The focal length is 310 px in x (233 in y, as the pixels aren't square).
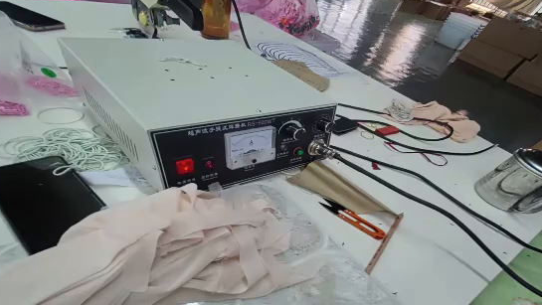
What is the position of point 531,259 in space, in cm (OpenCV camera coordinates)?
(47.0, 25.4, 49.1)

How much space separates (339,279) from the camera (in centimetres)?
30.2

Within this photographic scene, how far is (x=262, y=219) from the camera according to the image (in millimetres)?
344

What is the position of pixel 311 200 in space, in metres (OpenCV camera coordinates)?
(0.056, 0.088, 0.412)

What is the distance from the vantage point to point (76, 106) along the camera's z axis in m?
0.517

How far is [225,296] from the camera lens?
25.3cm

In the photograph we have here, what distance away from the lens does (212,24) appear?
88.8 centimetres

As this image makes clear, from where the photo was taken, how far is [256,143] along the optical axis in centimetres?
38.0

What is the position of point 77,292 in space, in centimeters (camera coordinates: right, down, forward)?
(-13.9, 13.4, 21.7)

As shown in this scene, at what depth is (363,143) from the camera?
596 mm

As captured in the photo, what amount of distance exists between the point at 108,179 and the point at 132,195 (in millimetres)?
42

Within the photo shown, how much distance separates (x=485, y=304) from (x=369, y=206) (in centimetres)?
25.0

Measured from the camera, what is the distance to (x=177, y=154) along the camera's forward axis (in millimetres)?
328

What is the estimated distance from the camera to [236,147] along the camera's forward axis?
1.200 feet

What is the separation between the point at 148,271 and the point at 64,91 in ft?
1.457

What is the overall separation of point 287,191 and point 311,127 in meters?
0.120
